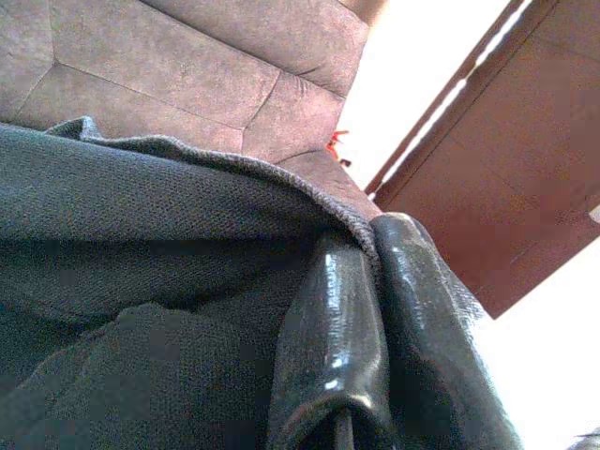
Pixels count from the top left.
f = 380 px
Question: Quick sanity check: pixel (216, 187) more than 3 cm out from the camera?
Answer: Yes

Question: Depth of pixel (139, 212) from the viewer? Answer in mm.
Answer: About 83 mm

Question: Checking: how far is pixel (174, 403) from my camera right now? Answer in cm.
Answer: About 7.1 cm

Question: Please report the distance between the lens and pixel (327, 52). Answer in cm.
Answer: About 103.4 cm

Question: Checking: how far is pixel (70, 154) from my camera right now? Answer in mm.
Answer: About 86 mm

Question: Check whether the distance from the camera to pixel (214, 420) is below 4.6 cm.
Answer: No

